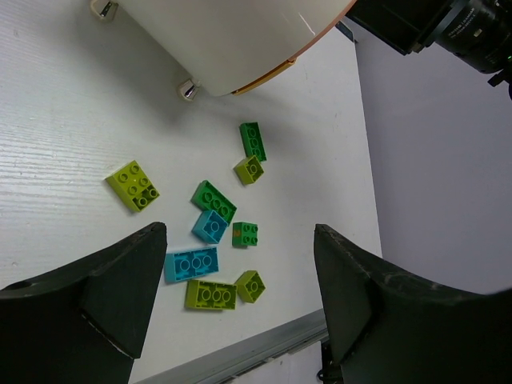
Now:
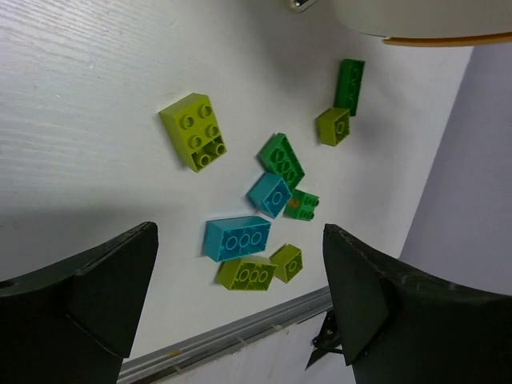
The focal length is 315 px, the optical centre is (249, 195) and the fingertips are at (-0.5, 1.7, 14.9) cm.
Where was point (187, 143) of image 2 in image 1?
[127, 191]
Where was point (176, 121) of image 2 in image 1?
[115, 178]
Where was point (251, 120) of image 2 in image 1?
[178, 175]
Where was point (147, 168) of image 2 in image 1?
[104, 217]
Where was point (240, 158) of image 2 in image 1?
[179, 205]
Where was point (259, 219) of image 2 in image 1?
[206, 247]
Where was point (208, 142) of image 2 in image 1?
[143, 189]
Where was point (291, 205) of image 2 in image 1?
[235, 235]
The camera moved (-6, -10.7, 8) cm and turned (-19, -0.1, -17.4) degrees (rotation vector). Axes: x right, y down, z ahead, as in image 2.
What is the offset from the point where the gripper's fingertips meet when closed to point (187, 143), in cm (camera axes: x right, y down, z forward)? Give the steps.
Same point in image 1: (127, 191)
Lens distortion: small
Corrected for the turn = (127, 191) rotated by (19, 0.1, 17.4) degrees = (142, 43)
Shift in y = 43 - 143 = -100 px
Pixels from centre = 43 - 195 = -152 px
Depth = (focal length * move down - pixels from centre * move ahead) / shift = (315 * (-10.7) - (-152) * 8) / (-100) = (-3370.5 - (-1216)) / (-100) = -2154.5 / (-100) = 21.5 cm
Right of the camera = (x - centre x) * depth / focal length = (187 - 249) * 21.5 / 315 = -4.2 cm
Down from the camera = (y - centre y) * depth / focal length = (143 - 195) * 21.5 / 315 = -3.5 cm
Offset = (right, down, depth) - fingertips = (-4.2, -3.5, 21.5) - (-0.5, 1.7, 14.9) = (-3.7, -5.2, 6.6) cm
Between the fingers? no
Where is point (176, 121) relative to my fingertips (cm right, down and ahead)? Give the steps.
Same point in image 1: (115, 178)
Lens distortion: small
Corrected for the turn = (115, 178) rotated by (19, 0.1, 17.4) degrees = (131, 24)
Shift in y = 24 - 121 = -97 px
Pixels from centre = 24 - 195 = -171 px
Depth = (focal length * move down - pixels from centre * move ahead) / shift = (315 * (-10.7) - (-171) * 8) / (-97) = (-3370.5 - (-1368)) / (-97) = -2002.5 / (-97) = 20.6 cm
Right of the camera = (x - centre x) * depth / focal length = (176 - 249) * 20.6 / 315 = -4.8 cm
Down from the camera = (y - centre y) * depth / focal length = (121 - 195) * 20.6 / 315 = -4.8 cm
Offset = (right, down, depth) - fingertips = (-4.8, -4.8, 20.6) - (-0.5, 1.7, 14.9) = (-4.3, -6.5, 5.7) cm
Between the fingers? no
